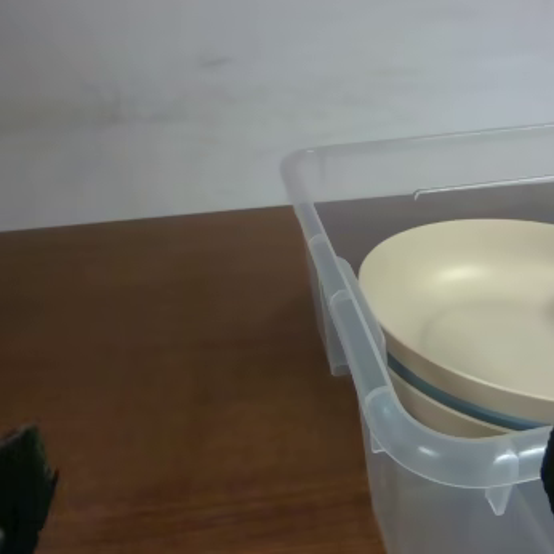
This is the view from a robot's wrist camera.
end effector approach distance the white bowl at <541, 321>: 22.9 centimetres.
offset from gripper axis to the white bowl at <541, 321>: 16.2 centimetres to the right / 11.6 centimetres down.
